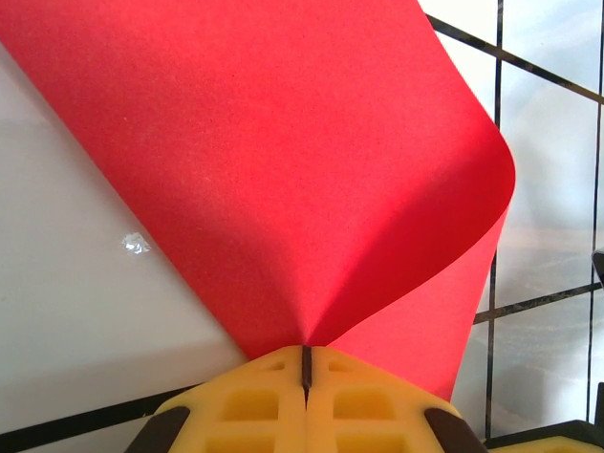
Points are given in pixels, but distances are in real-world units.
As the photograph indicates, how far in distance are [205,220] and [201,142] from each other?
16mm

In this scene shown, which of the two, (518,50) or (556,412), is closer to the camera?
(518,50)

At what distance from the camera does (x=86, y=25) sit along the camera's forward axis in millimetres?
65

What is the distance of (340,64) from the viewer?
0.325ft

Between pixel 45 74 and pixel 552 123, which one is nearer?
pixel 45 74

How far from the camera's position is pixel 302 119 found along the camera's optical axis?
0.305 feet

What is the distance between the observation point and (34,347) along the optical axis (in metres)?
0.065

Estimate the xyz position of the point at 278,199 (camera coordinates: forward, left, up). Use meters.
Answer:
(0.089, 0.005, 0.006)

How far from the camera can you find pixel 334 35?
97mm

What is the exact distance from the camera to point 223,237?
8.2 cm

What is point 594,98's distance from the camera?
0.195m

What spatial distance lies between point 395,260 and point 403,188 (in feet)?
0.072

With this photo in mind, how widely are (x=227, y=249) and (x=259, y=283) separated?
0.44 inches

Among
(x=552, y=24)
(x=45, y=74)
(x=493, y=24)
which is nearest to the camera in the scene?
(x=45, y=74)

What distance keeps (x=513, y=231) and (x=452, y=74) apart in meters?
0.070

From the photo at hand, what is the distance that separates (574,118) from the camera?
0.598 feet

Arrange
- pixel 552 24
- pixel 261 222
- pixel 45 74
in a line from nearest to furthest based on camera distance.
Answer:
1. pixel 45 74
2. pixel 261 222
3. pixel 552 24

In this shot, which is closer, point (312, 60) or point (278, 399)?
point (278, 399)

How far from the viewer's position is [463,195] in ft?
0.419

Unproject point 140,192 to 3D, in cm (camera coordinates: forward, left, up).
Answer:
(7.2, 3.1, 0.7)

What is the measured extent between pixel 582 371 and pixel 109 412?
22.9 centimetres

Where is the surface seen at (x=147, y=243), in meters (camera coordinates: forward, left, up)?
(0.075, 0.031, -0.003)

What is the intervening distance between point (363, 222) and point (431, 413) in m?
0.054
